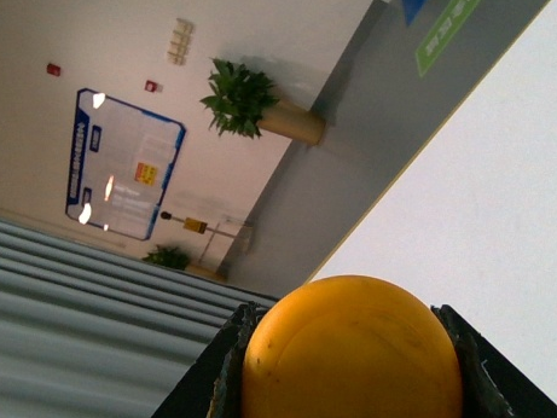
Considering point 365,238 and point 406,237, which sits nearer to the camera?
point 406,237

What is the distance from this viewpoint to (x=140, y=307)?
149.4cm

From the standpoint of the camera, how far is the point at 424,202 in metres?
0.593

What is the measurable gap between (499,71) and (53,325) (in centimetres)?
129.7

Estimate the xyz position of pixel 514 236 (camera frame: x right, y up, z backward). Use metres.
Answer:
(0.211, -0.024, -0.423)

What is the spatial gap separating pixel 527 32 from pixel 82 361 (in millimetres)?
1273

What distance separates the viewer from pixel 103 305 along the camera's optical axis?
1.432 metres

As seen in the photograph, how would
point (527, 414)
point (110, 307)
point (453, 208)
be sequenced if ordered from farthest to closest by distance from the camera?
point (110, 307) > point (453, 208) > point (527, 414)

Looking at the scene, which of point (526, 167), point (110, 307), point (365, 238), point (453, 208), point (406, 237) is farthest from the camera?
point (110, 307)

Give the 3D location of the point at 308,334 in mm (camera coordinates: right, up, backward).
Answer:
(5, -21, -81)

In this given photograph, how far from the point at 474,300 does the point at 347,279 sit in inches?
15.98

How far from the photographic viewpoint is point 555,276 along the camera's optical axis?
36.6cm

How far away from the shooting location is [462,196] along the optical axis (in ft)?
1.703

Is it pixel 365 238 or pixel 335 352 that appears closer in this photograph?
pixel 335 352

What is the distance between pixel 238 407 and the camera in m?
0.081

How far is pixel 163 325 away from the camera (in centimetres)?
147.6

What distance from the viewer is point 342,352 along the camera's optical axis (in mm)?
79

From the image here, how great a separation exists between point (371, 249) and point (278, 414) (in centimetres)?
63.3

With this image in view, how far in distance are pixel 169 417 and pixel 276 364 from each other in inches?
0.78

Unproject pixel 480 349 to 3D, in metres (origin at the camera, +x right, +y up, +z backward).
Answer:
(0.035, -0.024, -0.082)

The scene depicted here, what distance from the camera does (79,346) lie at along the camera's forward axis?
1305mm

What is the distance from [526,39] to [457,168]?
15.0 cm

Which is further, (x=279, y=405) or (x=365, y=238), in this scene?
(x=365, y=238)
